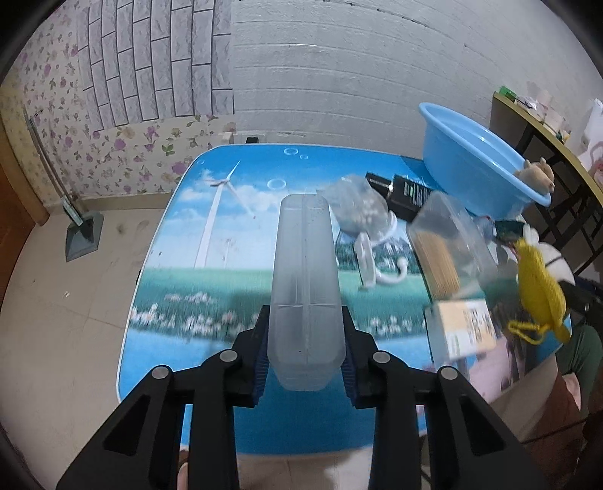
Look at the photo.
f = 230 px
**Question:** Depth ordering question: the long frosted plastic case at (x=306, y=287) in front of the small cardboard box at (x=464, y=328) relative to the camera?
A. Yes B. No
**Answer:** A. Yes

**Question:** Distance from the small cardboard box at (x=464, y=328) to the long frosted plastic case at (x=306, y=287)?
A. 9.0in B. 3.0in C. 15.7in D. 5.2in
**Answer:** D. 5.2in

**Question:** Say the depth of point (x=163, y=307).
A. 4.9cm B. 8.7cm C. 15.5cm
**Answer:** C. 15.5cm

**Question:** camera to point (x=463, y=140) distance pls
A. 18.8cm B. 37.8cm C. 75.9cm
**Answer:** A. 18.8cm

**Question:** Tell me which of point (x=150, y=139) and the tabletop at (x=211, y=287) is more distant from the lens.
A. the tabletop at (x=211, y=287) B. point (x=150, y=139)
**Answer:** B. point (x=150, y=139)

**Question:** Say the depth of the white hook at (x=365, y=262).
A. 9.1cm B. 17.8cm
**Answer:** B. 17.8cm

